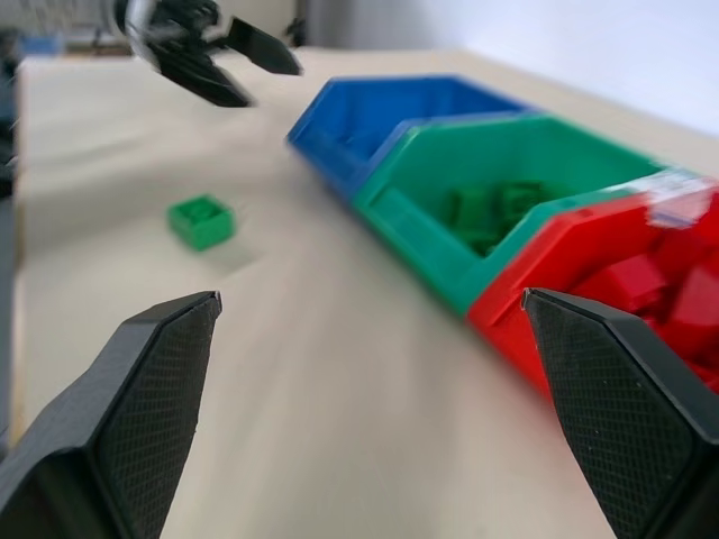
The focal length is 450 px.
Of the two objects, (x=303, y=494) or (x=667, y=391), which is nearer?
(x=667, y=391)

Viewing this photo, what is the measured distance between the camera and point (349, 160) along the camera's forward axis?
12.19 inches

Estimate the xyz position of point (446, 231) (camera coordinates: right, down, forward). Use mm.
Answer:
(52, -20, 247)

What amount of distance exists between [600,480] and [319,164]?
289 millimetres

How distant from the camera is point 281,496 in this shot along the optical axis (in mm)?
167

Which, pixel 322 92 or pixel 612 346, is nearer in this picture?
pixel 612 346

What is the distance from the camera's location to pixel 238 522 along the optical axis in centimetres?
15.8

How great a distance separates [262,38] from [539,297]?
329mm

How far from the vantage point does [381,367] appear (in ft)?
0.728

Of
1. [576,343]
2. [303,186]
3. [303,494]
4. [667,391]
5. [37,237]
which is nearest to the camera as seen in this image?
[667,391]

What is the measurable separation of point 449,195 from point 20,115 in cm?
42.4

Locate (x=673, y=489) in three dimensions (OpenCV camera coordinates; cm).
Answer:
(4.3, 2.9, 5.8)

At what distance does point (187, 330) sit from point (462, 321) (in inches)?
7.69

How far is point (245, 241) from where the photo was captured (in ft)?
0.981

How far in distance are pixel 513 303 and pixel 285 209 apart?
0.619ft

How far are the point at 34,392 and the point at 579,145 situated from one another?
14.08 inches

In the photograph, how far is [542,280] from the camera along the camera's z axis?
21.3cm

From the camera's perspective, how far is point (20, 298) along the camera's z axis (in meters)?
0.233

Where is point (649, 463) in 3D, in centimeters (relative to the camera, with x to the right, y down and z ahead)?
(4.2, 2.8, 6.2)

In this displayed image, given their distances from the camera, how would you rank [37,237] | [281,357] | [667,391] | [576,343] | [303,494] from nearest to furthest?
[667,391] < [576,343] < [303,494] < [281,357] < [37,237]

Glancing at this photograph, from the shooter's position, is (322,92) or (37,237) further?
(322,92)

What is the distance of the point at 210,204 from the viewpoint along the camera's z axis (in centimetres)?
29.4

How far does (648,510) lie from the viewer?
6.3 centimetres
